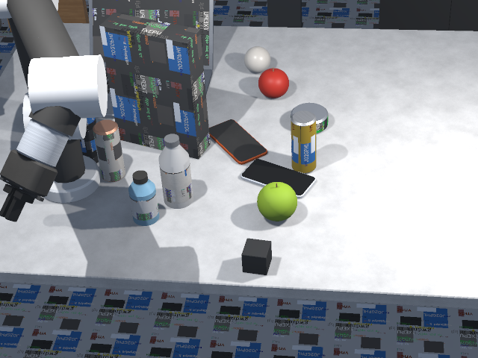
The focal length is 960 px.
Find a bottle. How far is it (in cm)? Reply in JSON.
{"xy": [143, 199], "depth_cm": 192.1}
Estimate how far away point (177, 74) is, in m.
2.002
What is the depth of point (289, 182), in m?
2.038
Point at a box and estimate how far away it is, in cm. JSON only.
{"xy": [156, 82], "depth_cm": 204.1}
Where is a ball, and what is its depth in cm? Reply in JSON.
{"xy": [257, 60], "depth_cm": 234.0}
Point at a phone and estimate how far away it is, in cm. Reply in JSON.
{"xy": [237, 142], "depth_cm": 215.7}
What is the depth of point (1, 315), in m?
2.766
